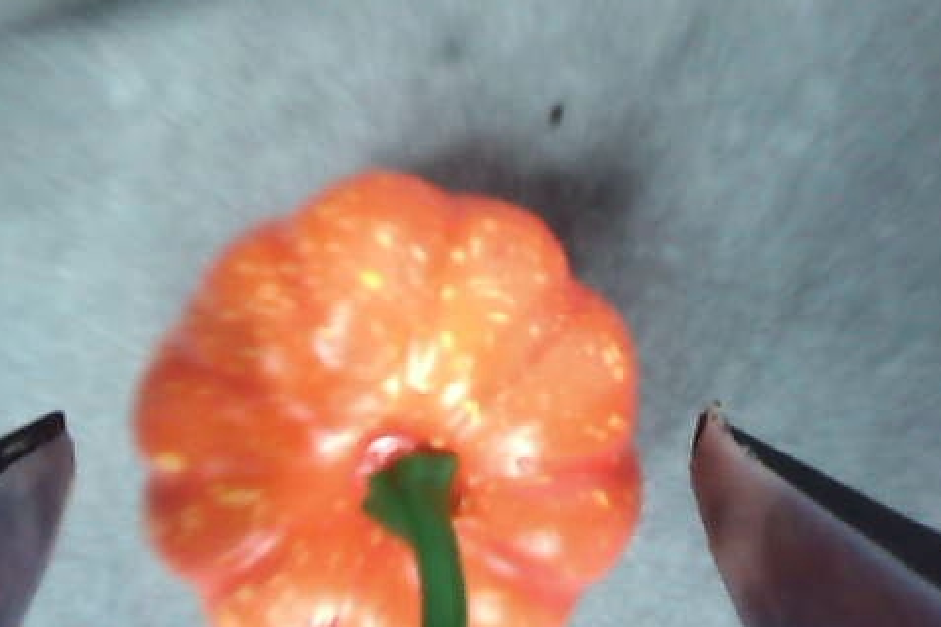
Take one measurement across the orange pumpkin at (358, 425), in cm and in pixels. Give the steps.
Physical size ≈ 7.5 cm
Edge pixels: (140, 451), (636, 394)
Size in the image = √((636 − 140)² + (451 − 394)²) = 499 px
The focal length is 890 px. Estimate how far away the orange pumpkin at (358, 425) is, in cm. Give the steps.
Depth = focal length × physical size / size in the image = 890 × 7.5 / 499 = 13.4 cm
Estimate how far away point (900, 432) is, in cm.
17.3
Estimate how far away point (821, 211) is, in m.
0.17
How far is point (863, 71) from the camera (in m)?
0.17
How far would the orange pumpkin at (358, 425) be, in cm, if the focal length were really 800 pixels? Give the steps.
Depth = focal length × physical size / size in the image = 800 × 7.5 / 499 = 12.0 cm
